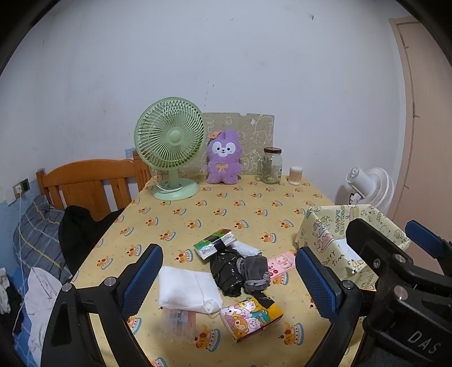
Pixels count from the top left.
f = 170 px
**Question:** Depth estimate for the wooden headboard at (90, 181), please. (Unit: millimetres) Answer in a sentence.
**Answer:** Seen from the camera, the wooden headboard at (90, 181) lies at a depth of 723 mm.

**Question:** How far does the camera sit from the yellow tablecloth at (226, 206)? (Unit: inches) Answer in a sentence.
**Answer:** The yellow tablecloth at (226, 206) appears at a camera distance of 20.8 in.

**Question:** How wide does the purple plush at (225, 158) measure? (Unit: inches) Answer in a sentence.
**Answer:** The span of the purple plush at (225, 158) from edge to edge is 5.3 in.

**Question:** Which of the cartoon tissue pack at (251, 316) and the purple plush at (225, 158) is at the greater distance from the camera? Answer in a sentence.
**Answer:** As for the cartoon tissue pack at (251, 316) and the purple plush at (225, 158), the farther away is the purple plush.

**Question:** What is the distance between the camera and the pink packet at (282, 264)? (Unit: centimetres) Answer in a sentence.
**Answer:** In camera coordinates, the pink packet at (282, 264) has a depth of 30.0 cm.

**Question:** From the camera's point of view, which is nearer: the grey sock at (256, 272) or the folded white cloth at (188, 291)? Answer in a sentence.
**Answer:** In the depth comparison of the grey sock at (256, 272) and the folded white cloth at (188, 291), the closer one is the folded white cloth.

